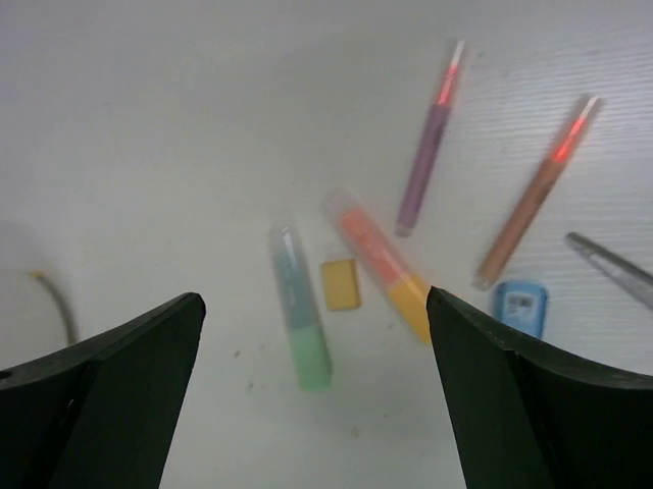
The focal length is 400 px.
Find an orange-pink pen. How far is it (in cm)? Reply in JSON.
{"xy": [556, 160], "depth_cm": 22.1}
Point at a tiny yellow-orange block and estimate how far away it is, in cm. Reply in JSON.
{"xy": [339, 275], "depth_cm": 26.9}
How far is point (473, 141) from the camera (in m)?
0.242
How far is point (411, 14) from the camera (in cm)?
25.1
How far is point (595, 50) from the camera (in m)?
0.215
